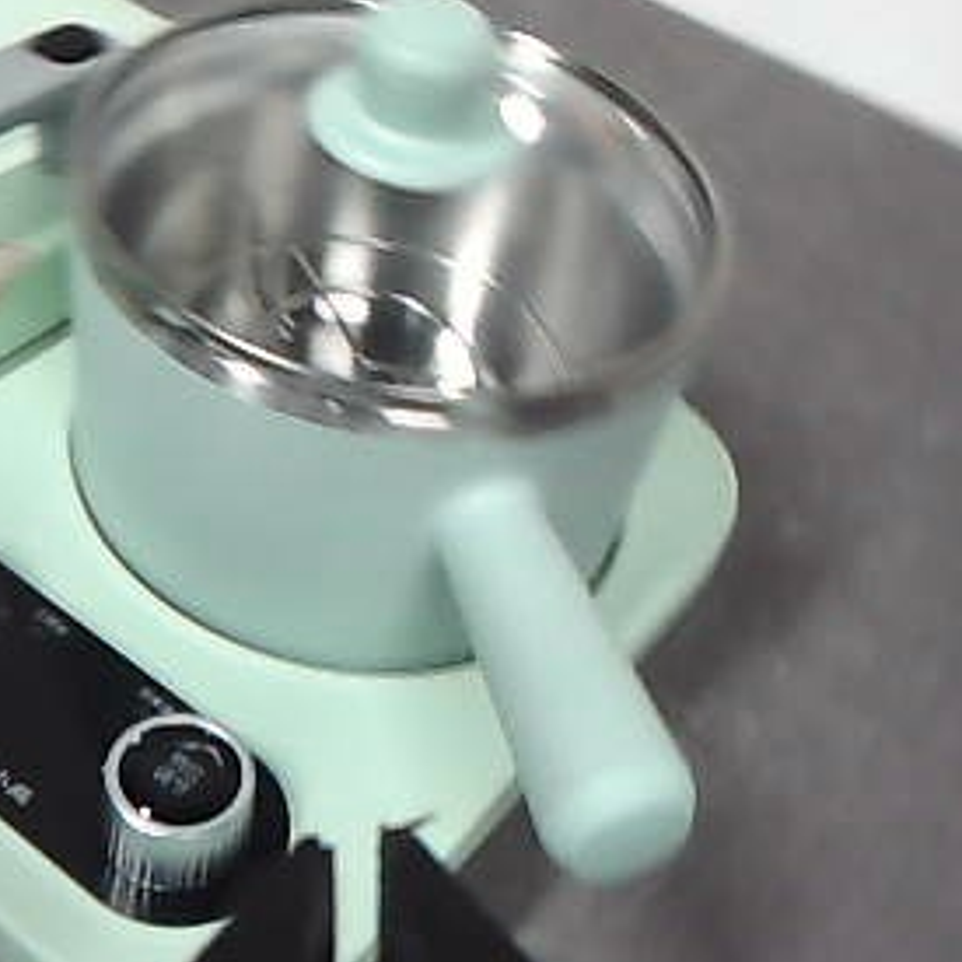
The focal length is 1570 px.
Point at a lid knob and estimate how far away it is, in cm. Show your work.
Location: (404, 113)
Endpoints: (313, 90), (498, 90)
Apparent span = 498 - 313 = 185 px
Physical span ≈ 4.3 cm
Distance = focal length * physical span / apparent span = 1570 * 4.3 / 185 = 36.5 cm
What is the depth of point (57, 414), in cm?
42.6
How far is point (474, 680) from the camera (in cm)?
38.3
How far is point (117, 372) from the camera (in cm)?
35.5
